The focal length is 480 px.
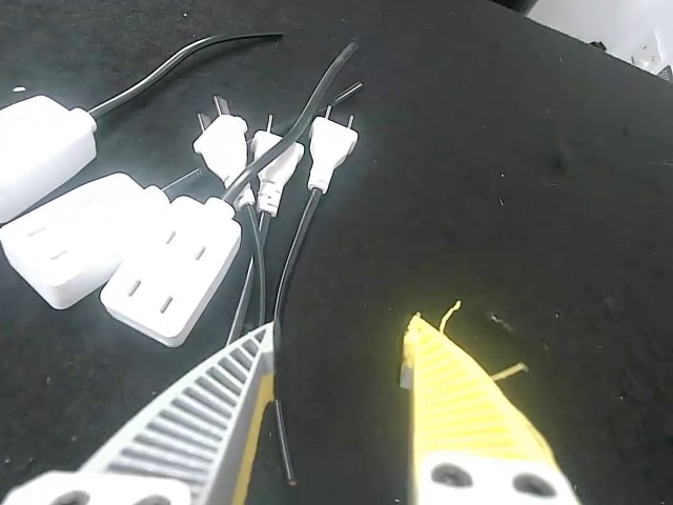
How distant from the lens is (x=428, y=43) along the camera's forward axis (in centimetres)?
31.3

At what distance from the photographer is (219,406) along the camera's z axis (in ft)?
0.310

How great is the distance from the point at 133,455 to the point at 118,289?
9.0cm

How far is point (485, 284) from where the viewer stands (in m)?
0.229

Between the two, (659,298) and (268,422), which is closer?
(268,422)

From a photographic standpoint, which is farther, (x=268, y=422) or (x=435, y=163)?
(x=435, y=163)

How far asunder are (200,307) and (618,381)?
0.631 feet

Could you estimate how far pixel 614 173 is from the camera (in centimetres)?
29.9

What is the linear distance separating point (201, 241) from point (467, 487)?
0.426 feet

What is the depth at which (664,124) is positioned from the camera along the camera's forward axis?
34.4 centimetres

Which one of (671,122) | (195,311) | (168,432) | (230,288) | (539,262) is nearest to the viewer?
(168,432)

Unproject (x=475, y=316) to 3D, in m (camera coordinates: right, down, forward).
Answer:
(0.069, 0.031, 0.219)

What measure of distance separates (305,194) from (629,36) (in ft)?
2.820

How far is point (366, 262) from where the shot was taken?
0.710 ft

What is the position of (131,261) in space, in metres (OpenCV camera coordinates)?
(-0.067, 0.005, 0.167)

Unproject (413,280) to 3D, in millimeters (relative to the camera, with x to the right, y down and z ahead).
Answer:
(41, 15, 219)

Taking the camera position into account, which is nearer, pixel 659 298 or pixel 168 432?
pixel 168 432

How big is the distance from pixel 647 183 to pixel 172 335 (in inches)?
11.82

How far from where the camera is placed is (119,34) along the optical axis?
241 millimetres

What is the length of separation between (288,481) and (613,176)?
264mm

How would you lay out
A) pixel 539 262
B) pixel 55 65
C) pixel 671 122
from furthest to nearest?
pixel 671 122 > pixel 539 262 > pixel 55 65

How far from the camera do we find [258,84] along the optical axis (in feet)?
0.821

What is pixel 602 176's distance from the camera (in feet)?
0.967
